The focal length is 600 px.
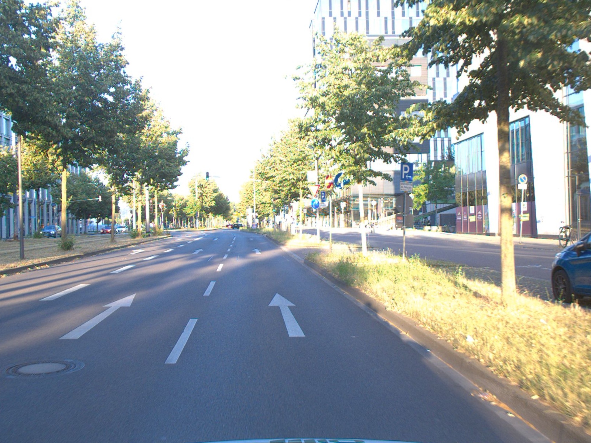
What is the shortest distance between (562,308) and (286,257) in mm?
17402

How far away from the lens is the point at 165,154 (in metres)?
45.9

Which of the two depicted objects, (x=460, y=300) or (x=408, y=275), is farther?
(x=408, y=275)

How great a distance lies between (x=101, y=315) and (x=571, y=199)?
90.8ft

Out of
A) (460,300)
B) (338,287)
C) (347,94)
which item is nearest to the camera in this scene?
(460,300)

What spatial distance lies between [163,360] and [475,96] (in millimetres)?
6423

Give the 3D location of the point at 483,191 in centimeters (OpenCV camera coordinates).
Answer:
(1324, -204, 4230)

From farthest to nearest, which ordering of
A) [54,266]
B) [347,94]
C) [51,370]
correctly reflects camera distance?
[54,266] → [347,94] → [51,370]

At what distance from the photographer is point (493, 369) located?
18.7 feet

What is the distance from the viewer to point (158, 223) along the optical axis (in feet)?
188

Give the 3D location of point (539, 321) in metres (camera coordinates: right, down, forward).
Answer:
(3.03, 1.19, 7.47)

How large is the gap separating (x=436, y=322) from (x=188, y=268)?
12.7 m

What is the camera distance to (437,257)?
2348 centimetres

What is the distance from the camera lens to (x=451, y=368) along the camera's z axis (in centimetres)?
626

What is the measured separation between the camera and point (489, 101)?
9551 millimetres

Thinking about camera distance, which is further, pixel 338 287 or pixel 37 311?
pixel 338 287

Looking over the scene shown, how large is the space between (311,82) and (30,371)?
13076 millimetres

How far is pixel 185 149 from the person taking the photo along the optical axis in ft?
158

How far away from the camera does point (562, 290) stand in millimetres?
10286

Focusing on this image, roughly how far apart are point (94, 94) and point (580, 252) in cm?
2101

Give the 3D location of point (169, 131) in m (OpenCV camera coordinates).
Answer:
(-9.81, -6.71, 46.29)

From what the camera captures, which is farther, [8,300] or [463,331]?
[8,300]

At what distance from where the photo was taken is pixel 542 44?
685 cm
